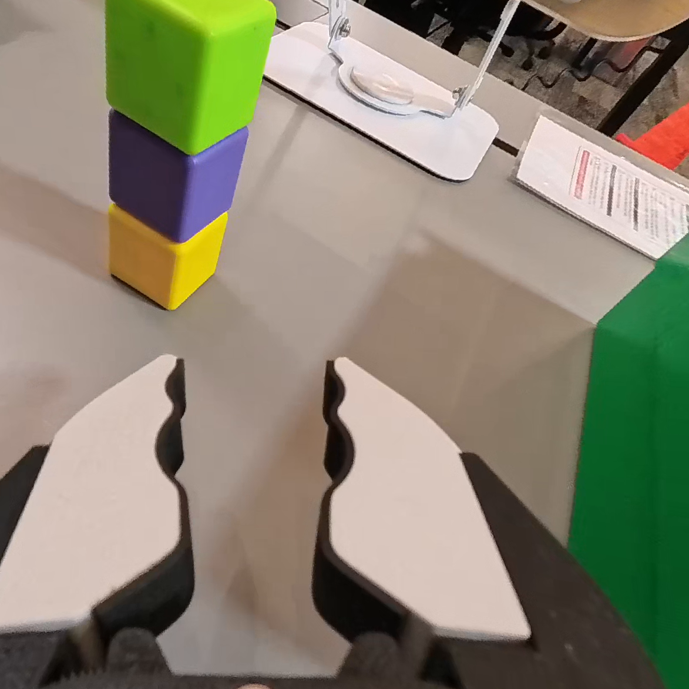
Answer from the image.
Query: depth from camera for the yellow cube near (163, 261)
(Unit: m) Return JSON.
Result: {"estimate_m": 0.208}
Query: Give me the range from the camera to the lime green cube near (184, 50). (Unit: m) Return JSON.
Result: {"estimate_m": 0.150}
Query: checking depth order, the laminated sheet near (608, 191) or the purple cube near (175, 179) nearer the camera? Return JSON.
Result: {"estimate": "purple cube"}
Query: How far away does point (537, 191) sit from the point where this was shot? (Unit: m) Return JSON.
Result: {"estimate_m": 0.467}
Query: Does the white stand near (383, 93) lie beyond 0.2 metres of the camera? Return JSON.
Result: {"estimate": true}
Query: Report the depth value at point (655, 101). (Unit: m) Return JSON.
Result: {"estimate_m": 3.881}
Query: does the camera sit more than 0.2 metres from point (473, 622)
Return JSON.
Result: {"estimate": false}
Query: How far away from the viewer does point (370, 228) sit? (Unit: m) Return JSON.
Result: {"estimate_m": 0.344}
